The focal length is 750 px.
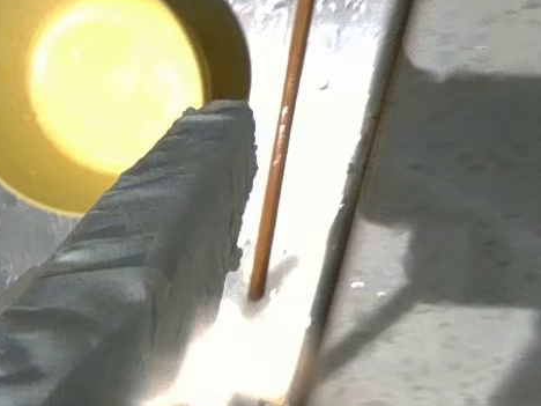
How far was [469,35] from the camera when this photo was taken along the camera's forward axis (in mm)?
170

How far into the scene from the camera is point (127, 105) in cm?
41.8

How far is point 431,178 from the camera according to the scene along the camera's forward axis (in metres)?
0.179

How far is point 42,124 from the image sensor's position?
0.432 m
